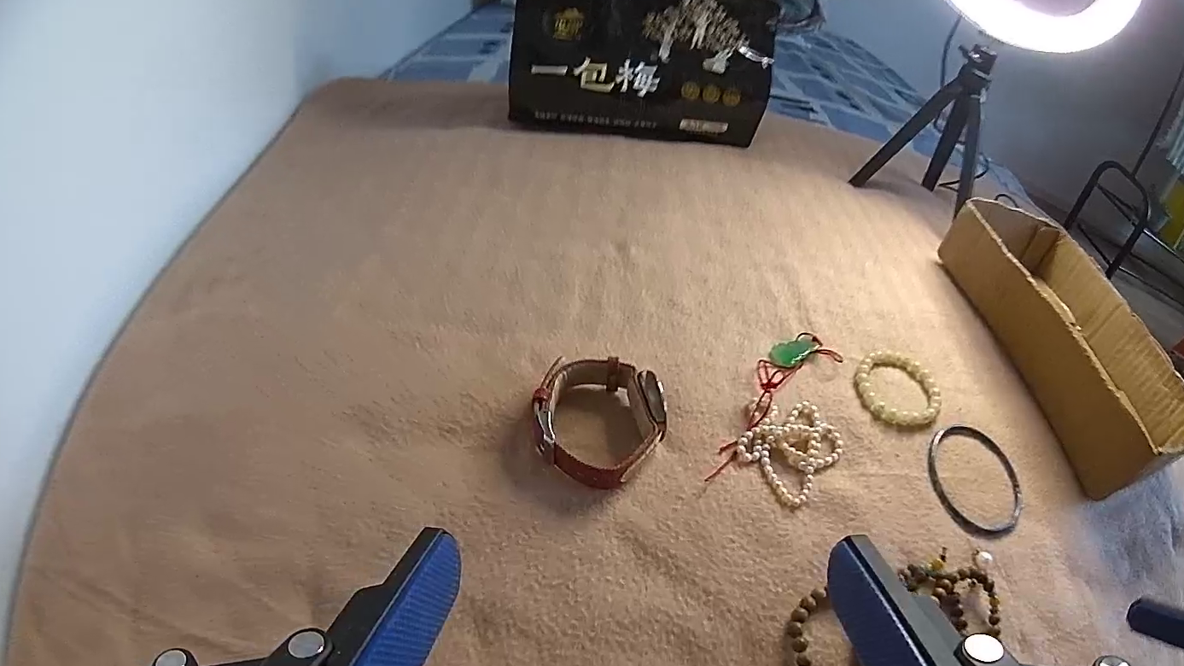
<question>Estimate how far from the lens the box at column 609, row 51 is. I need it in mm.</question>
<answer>It's about 380 mm away.</answer>
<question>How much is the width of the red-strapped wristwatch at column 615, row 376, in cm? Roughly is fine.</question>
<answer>About 6 cm, judging by the image.</answer>
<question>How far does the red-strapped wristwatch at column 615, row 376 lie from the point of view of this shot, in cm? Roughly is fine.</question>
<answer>Around 24 cm.</answer>
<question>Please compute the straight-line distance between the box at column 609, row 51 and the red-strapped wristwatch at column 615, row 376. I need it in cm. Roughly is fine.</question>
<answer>approx 32 cm</answer>
